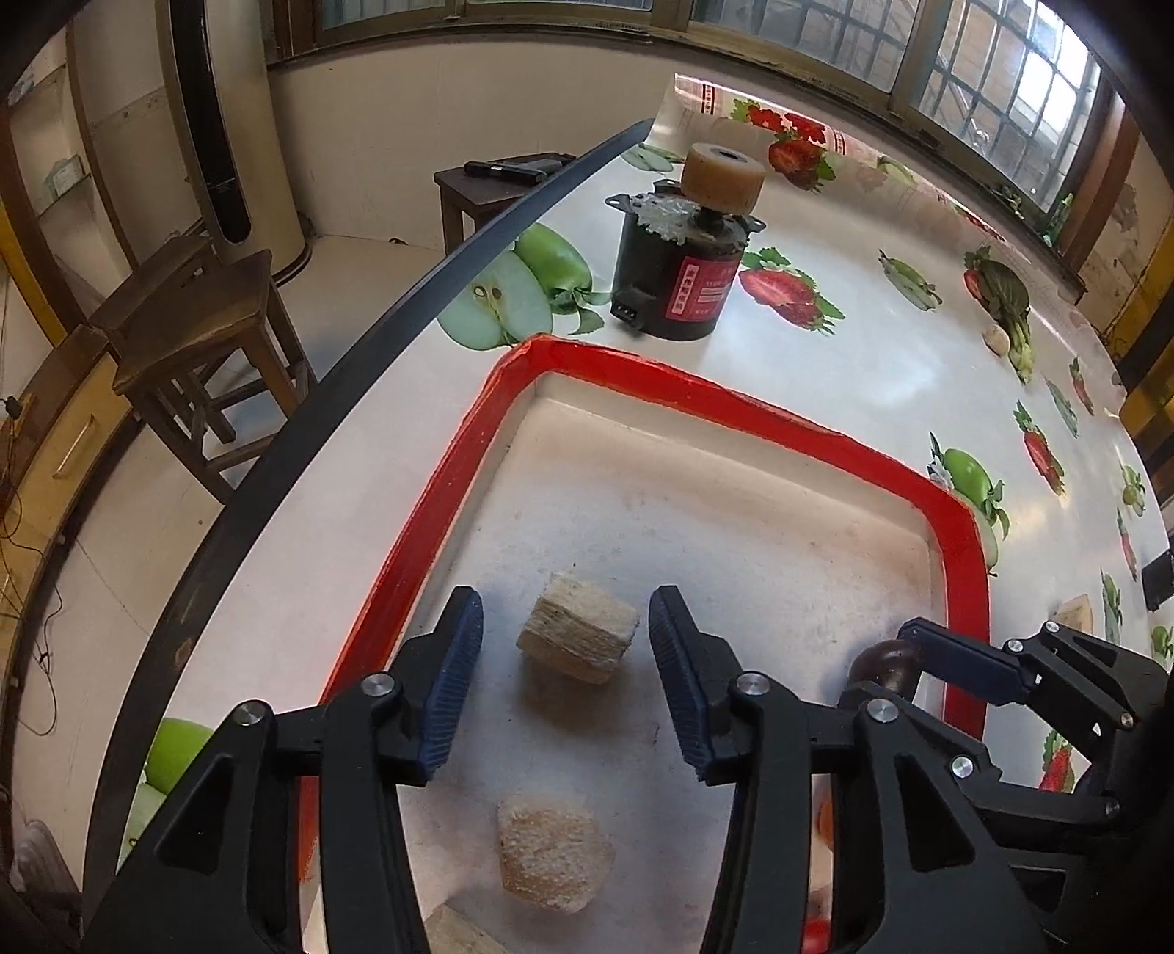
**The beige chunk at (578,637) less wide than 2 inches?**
Yes.

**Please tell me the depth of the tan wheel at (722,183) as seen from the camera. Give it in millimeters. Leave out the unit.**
143

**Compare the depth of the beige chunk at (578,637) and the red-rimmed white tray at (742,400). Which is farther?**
red-rimmed white tray

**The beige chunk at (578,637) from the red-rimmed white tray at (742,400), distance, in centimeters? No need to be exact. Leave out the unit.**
10

